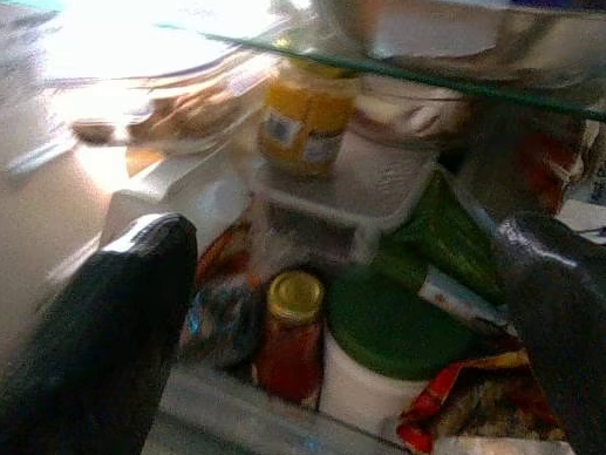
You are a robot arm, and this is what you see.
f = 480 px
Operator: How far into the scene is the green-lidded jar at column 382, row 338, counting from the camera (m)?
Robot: ~0.309 m
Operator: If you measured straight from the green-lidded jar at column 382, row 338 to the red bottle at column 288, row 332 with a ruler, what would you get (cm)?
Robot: ~6.2 cm
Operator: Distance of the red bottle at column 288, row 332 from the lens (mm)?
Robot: ~323 mm
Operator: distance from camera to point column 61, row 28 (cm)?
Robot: ~30.8 cm
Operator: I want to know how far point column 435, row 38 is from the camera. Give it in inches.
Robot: ~5.7 in
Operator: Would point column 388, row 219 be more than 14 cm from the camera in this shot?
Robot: yes
